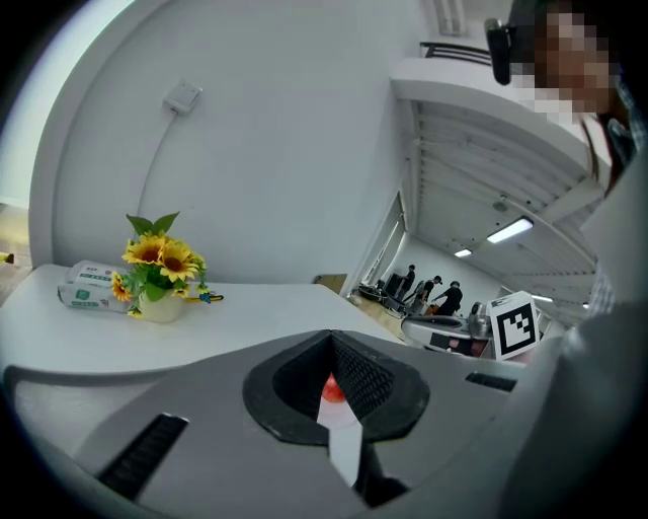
farther from camera: pixel column 335, row 149 or pixel column 432, row 133? -> pixel column 432, row 133
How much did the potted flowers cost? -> Can't tell from the photo.
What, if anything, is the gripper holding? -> It seems to have a small red object between its jaws, but most of it is hidden.
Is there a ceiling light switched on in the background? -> Yes, there is.
Does pixel column 427, row 250 lie farther from the camera than the spot seen at column 331, row 386? (yes/no) -> Yes
